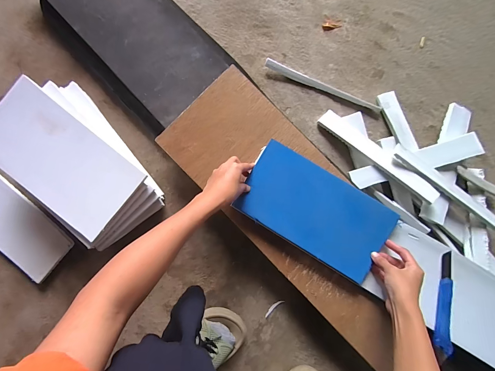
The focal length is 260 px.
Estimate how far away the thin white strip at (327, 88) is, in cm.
58.6
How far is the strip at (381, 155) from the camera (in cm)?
54.8
